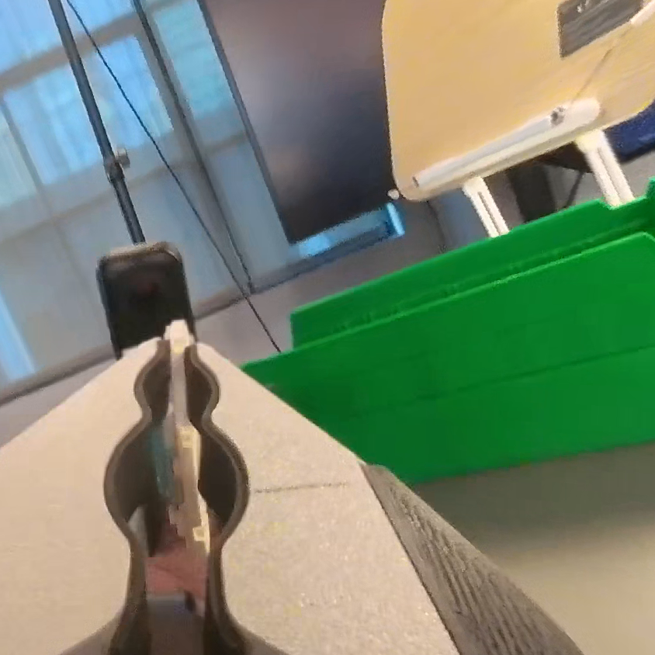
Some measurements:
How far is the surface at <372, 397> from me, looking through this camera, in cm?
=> It's roughly 37 centimeters from the lens.
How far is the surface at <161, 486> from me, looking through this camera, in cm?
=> It's roughly 13 centimeters from the lens.
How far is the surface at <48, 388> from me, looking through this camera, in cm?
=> It's roughly 280 centimeters from the lens.
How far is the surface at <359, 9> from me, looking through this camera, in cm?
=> It's roughly 163 centimeters from the lens.
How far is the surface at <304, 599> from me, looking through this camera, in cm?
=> It's roughly 7 centimeters from the lens.
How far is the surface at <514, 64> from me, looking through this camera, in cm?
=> It's roughly 61 centimeters from the lens.
